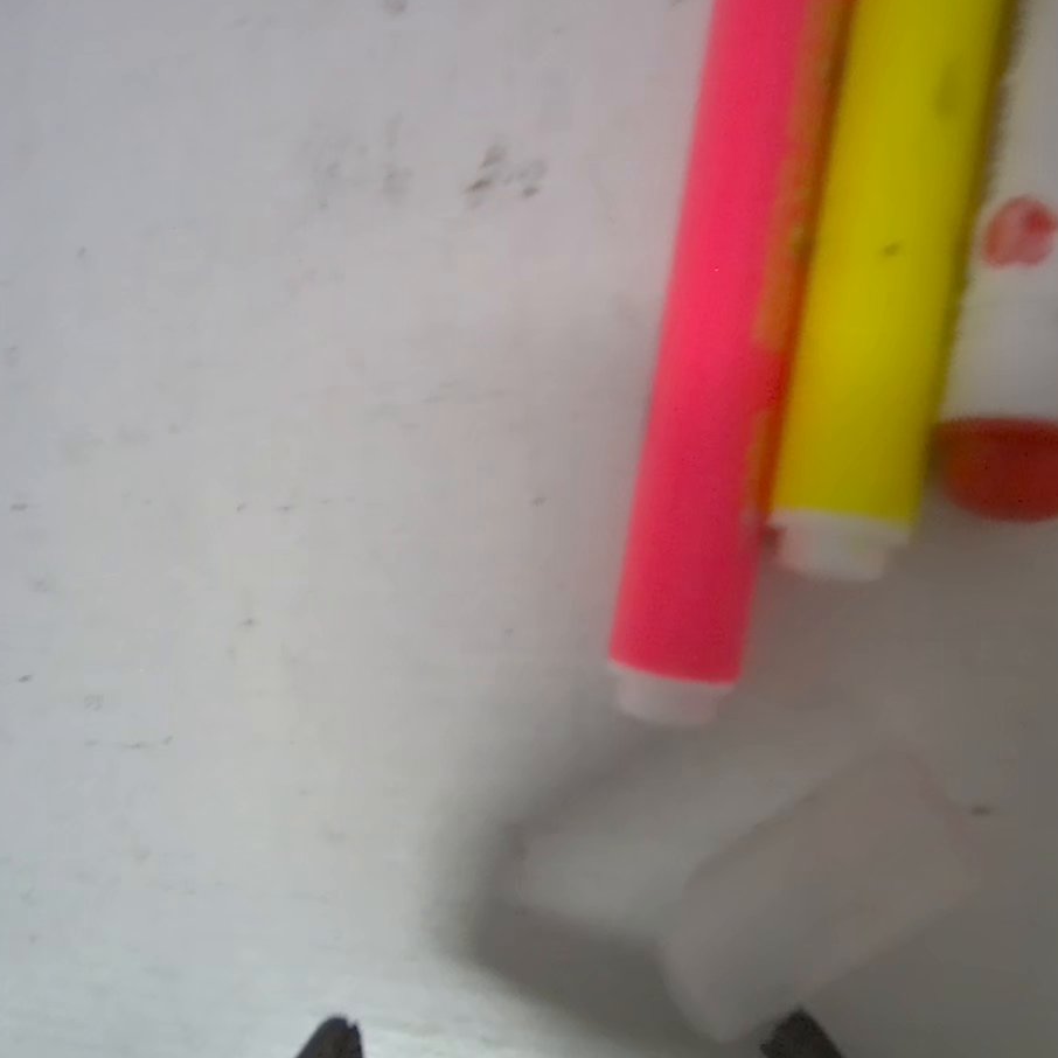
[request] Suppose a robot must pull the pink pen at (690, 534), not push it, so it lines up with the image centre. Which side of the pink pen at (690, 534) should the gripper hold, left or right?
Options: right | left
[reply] left
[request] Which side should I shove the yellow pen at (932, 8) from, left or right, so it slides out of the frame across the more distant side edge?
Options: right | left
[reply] right
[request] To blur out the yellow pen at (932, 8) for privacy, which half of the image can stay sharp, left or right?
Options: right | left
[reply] left
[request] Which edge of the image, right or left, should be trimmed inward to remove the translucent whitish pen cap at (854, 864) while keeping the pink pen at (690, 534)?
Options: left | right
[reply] right
